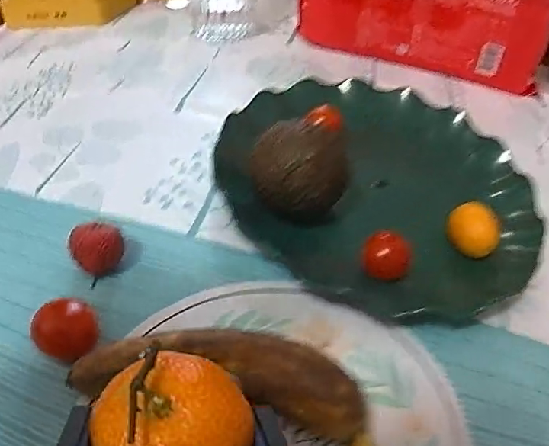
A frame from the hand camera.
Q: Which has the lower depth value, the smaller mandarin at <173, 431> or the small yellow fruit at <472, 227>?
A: The smaller mandarin.
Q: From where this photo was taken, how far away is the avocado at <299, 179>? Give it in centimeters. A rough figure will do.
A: 27 centimeters.
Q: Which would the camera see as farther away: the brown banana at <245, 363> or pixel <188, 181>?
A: Pixel <188, 181>.
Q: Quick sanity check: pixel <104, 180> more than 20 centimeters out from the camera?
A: Yes.
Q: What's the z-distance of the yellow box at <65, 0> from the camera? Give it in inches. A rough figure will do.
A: 21 inches.
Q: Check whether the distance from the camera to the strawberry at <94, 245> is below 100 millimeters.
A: No.
